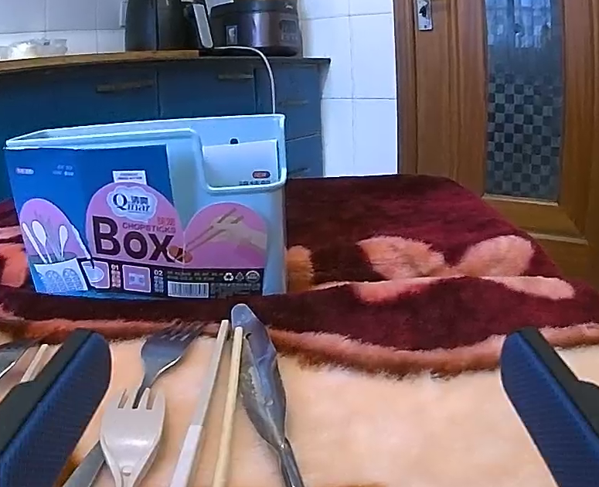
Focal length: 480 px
Query: distance camera the steel knife near column 276, row 425
Result: ~178mm
Query: Tell me the distance between the camera and the wooden chopstick near column 222, row 471.
Result: ~159mm
Query: For this image, determine the depth of the wooden door near column 519, row 0.
Result: ~1213mm
